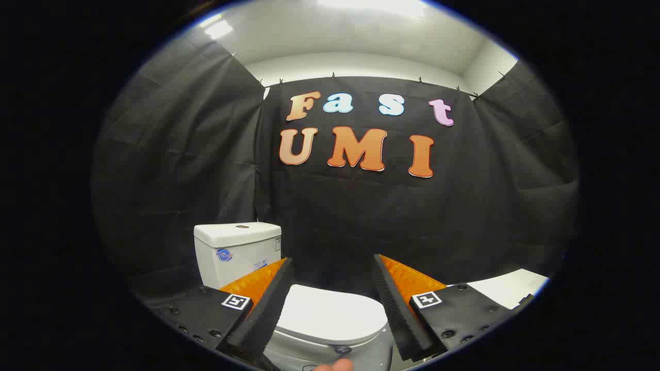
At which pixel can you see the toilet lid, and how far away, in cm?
[330, 317], 47.2 cm

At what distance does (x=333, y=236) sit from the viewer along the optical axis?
1.11 m

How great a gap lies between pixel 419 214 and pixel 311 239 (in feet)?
2.50

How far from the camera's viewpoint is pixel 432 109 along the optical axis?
94.0 cm

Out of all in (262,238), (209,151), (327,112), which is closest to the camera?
(262,238)

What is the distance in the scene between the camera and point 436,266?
944mm

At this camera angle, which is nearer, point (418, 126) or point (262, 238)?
point (262, 238)

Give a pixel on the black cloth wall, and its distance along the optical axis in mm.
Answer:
[360,216], 1074 mm

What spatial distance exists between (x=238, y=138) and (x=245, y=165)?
252mm

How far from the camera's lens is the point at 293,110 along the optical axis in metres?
1.17

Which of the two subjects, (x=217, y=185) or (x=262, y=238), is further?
(x=217, y=185)

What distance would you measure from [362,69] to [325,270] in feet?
6.22

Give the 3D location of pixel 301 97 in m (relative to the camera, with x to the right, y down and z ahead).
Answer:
(-0.277, -0.893, 1.155)

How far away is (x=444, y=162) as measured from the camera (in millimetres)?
937

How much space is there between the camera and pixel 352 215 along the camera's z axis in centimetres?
108.5

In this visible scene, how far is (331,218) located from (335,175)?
0.33 m

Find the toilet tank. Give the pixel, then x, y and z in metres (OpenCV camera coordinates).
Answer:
[237, 253], at (-0.338, 0.240, 0.476)

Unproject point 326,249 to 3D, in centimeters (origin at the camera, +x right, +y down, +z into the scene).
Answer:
(-6.5, 45.8, 113.0)

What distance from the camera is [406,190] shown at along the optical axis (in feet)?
3.29

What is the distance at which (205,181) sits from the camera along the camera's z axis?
89.4 centimetres
